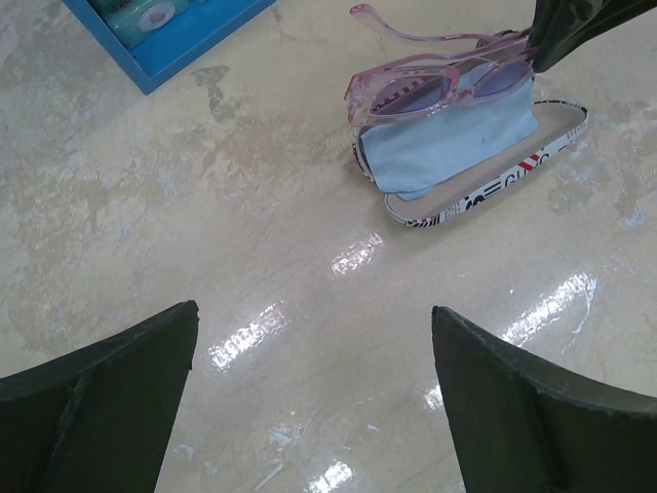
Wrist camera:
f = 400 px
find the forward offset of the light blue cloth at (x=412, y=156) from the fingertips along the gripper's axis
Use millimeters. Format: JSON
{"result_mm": 176}
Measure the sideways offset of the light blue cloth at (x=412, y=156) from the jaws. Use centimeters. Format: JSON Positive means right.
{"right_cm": 6.8}
